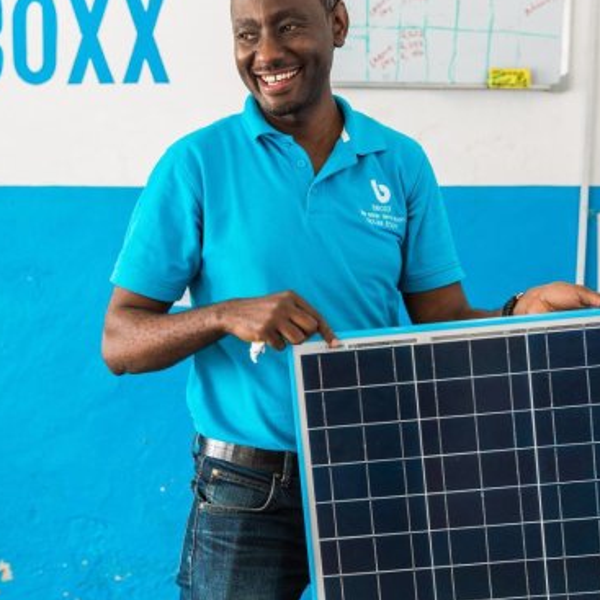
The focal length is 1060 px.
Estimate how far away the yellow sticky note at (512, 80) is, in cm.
268.4
